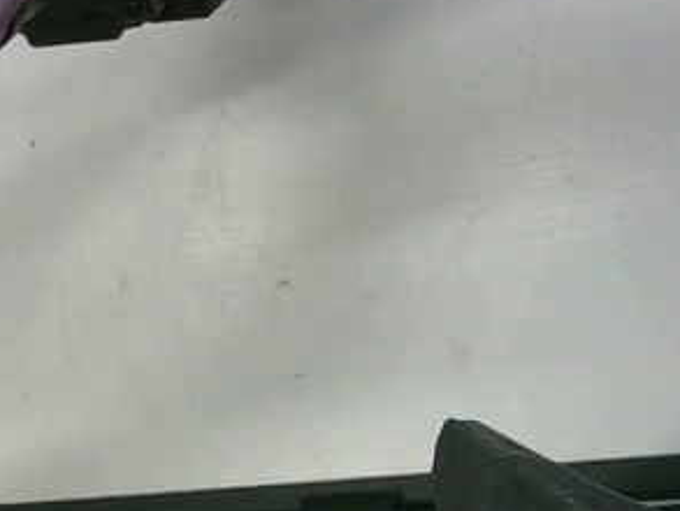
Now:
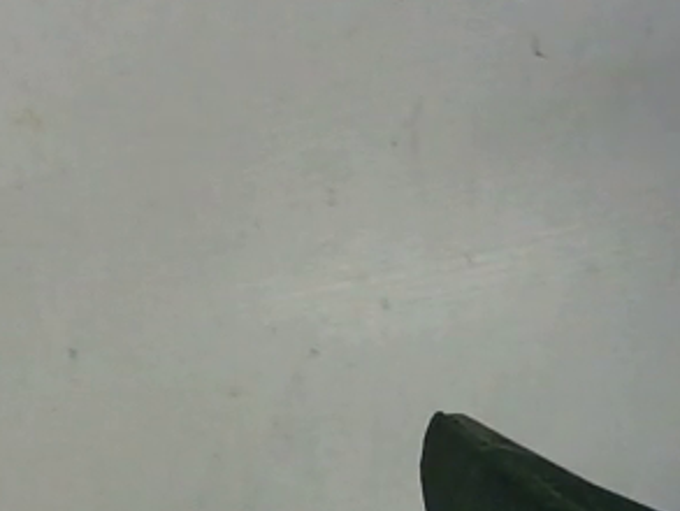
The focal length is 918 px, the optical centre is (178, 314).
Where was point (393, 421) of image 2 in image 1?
[285, 158]
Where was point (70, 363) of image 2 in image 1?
[31, 150]
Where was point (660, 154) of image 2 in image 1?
out of view
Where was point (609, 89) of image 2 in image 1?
out of view
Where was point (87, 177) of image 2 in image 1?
out of view
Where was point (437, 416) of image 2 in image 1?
on the gripper
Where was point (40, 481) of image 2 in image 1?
[9, 251]
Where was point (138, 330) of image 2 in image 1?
[85, 116]
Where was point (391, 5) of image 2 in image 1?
out of view
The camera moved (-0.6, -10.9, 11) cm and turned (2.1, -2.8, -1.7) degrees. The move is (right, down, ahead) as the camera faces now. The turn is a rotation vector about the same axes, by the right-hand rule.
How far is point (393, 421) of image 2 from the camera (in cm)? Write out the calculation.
Match in image 1: (285, 158)
Lens distortion: small
Without the rotation = (285, 158) rotated by (-2.1, 2.8, 1.7) degrees = (334, 195)
Parallax in y = 195 - 421 = -226 px
Pixels from centre = 195 - 314 = -119 px
Depth = (focal length * move down - pixels from centre * move ahead) / parallax = (918 * (-10.9) - (-119) * 11) / (-226) = (-10006.2 - (-1309)) / (-226) = -8697.2 / (-226) = 38.5 cm
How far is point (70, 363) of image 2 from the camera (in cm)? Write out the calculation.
Match in image 1: (31, 150)
Lens distortion: small
Without the rotation = (31, 150) rotated by (-2.1, 2.8, 1.7) degrees = (82, 182)
Parallax in y = 182 - 363 = -181 px
Pixels from centre = 182 - 314 = -132 px
Depth = (focal length * move down - pixels from centre * move ahead) / parallax = (918 * (-10.9) - (-132) * 11) / (-181) = (-10006.2 - (-1452)) / (-181) = -8554.2 / (-181) = 47.3 cm
